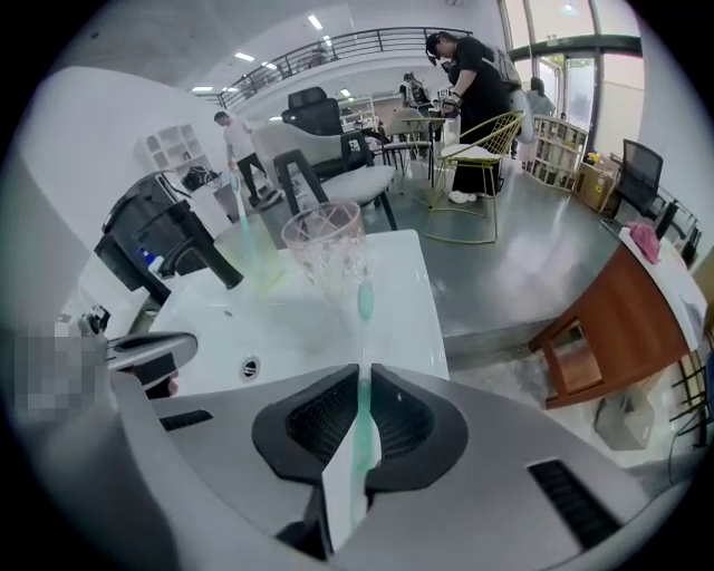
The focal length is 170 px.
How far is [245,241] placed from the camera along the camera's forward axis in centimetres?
18.5

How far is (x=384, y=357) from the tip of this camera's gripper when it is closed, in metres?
0.05

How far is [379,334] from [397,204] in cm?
140.5

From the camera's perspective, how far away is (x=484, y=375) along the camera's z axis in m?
0.68

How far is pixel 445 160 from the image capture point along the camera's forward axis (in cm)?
68.0

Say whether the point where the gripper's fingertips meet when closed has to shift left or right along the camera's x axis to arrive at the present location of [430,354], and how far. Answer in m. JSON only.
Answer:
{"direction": "right", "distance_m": 0.065}

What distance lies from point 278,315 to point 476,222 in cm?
128.2

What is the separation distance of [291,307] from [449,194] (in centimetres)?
164.6

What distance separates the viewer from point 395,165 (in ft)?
6.66

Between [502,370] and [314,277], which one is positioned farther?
[502,370]

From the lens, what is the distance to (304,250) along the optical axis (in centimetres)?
16.0

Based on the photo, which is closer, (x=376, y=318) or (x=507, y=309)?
(x=376, y=318)

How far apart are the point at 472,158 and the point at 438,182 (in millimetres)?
1058

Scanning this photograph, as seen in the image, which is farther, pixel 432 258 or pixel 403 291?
pixel 432 258

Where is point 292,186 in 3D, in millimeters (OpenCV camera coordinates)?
(-249, -338, 502)

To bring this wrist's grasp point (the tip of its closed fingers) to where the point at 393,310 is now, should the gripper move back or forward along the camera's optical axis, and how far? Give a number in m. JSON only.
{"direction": "forward", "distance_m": 0.072}

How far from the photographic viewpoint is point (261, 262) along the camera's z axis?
0.22 metres

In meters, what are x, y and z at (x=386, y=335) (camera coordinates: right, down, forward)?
(0.021, 0.049, 0.162)

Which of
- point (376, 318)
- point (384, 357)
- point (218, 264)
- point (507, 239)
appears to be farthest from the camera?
point (507, 239)

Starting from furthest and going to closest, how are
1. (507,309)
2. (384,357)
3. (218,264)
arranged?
1. (507,309)
2. (218,264)
3. (384,357)

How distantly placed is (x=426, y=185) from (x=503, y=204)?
29.91 inches

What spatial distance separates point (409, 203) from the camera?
131.3cm

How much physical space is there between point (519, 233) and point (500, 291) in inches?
23.61

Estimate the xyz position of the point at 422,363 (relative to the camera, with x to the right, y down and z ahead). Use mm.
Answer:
(50, 68, 137)

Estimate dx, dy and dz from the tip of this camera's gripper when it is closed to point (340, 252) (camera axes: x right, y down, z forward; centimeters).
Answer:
(-1.8, -8.7, 6.2)

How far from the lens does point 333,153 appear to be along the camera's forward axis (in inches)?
28.46

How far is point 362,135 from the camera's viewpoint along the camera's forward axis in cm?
65.2
